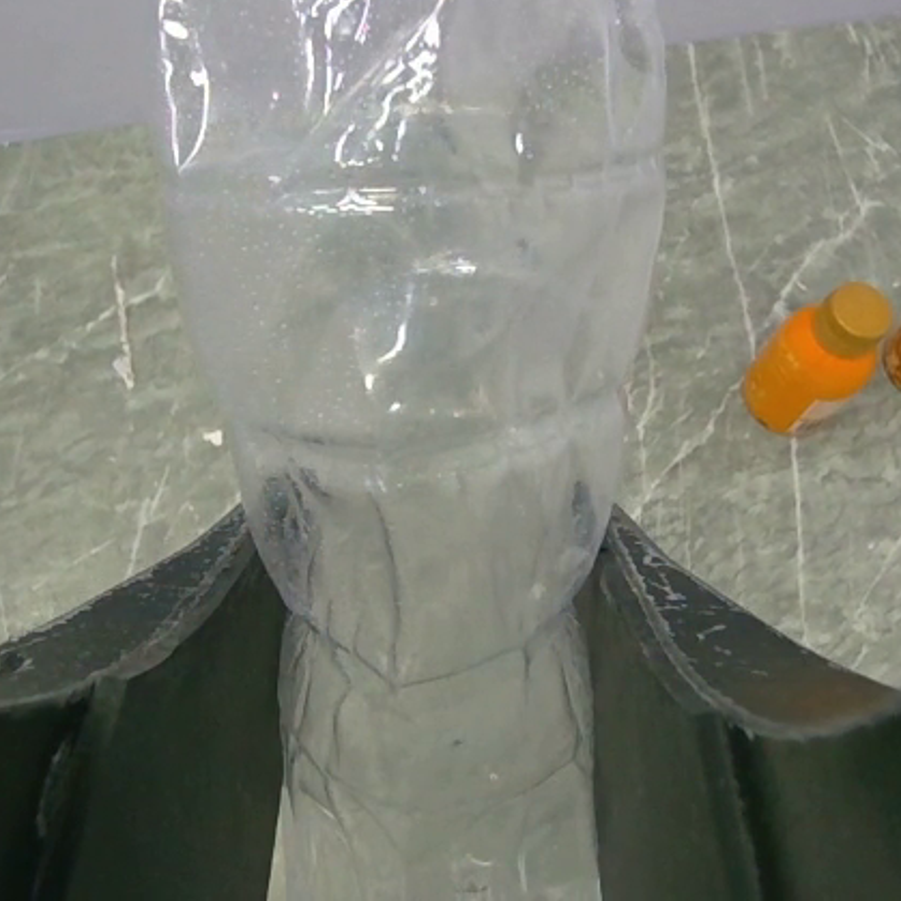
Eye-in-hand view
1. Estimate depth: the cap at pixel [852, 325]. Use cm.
54.2
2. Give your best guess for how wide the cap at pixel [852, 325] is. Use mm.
46
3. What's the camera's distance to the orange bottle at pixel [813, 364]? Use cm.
56.9
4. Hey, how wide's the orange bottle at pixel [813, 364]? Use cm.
6.1
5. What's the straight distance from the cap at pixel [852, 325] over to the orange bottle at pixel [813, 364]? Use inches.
1.5
